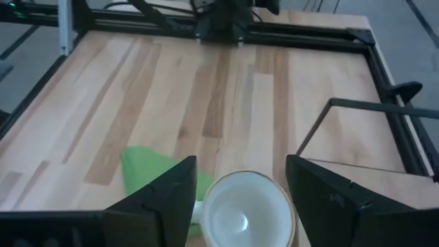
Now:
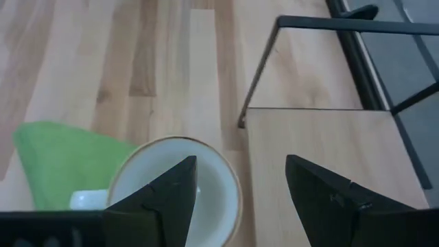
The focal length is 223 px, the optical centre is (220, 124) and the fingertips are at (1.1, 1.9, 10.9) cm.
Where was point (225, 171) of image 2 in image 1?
[281, 202]
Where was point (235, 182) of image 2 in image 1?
[290, 212]
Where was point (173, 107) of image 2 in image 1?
[235, 149]
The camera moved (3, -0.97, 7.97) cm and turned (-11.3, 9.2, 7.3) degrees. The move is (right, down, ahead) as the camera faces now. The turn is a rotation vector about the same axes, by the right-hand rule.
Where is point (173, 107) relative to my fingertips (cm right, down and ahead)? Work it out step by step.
Match in image 1: (235, 149)
Lens distortion: small
With the camera's turn undone = (235, 149) rotated by (11.3, -9.2, -7.3) degrees = (199, 105)
Disparity in x = 199 - 173 = 26 px
Pixels from centre = 199 - 220 = -21 px
Depth = (focal length * move right - pixels from centre * move ahead) / disparity = (223 * 3 - (-21) * 7.97) / 26 = (669 - (-167.37)) / 26 = 836.37 / 26 = 32.2 cm
Right of the camera = (x - centre x) * depth / focal length = (173 - 220) * 32.2 / 223 = -6.8 cm
Down from the camera = (y - centre y) * depth / focal length = (107 - 124) * 32.2 / 223 = -2.5 cm
Offset = (right, down, depth) - fingertips = (-6.8, -2.5, 32.2) - (1.1, 1.9, 10.9) = (-7.9, -4.4, 21.3) cm
Would the fingertips close on that exact spot? no
